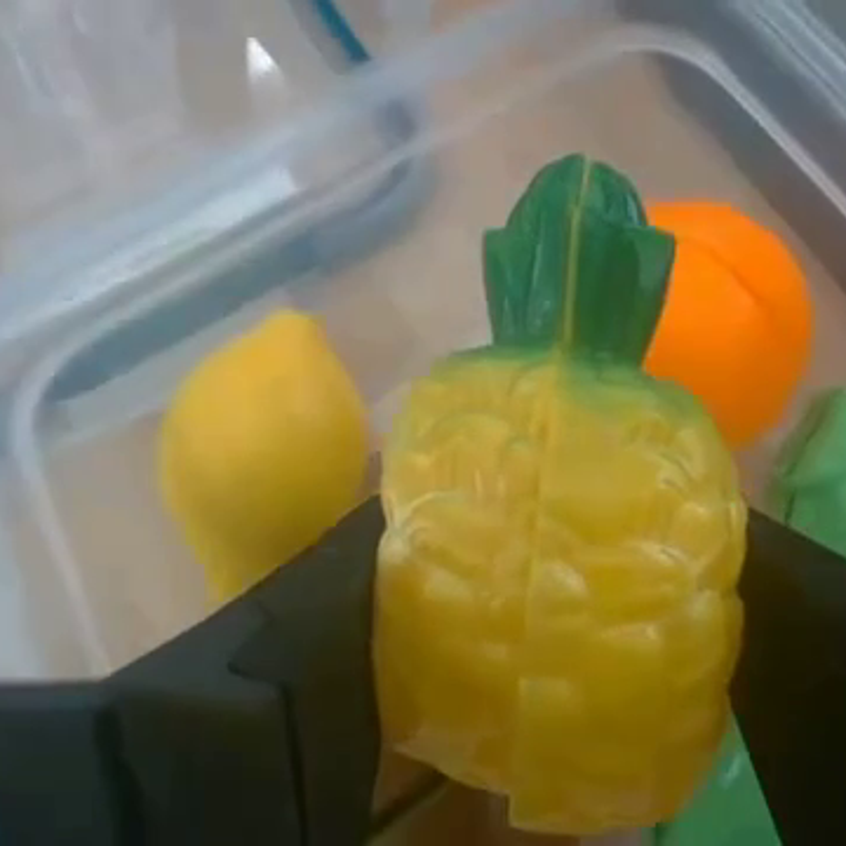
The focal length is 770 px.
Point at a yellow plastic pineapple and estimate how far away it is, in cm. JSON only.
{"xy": [558, 614], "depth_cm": 7.9}
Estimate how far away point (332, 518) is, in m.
0.16
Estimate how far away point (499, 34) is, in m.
0.23
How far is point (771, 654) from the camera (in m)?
0.08
